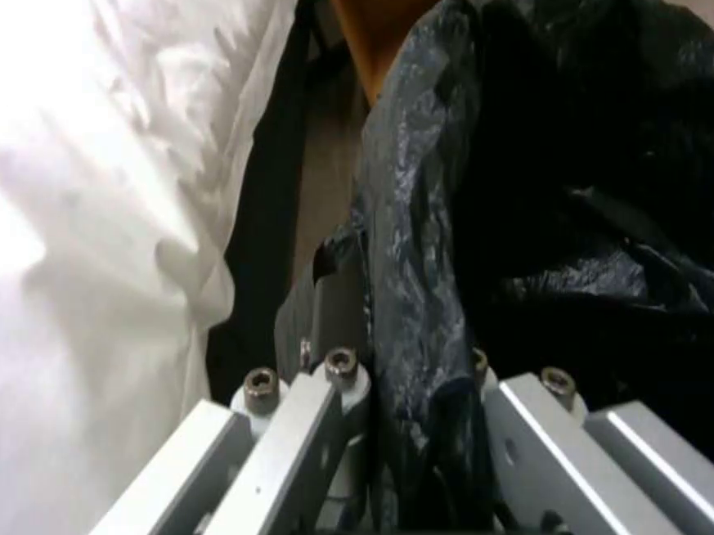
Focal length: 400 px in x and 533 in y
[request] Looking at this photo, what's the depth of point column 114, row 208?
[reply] Looks like 23.8cm.
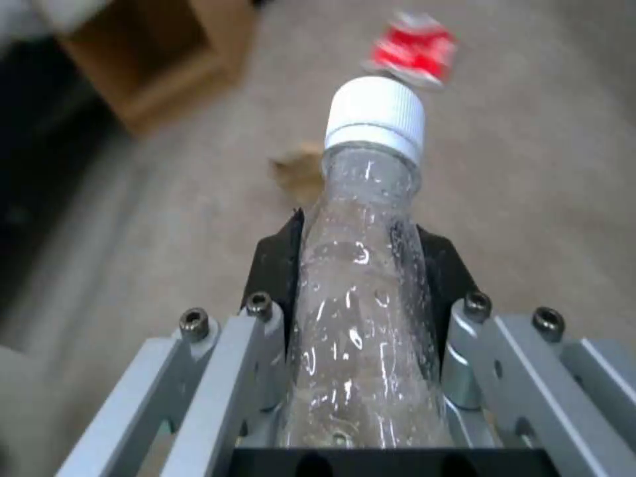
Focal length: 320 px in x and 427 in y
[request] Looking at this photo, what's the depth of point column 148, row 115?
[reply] Looks like 99.9cm.
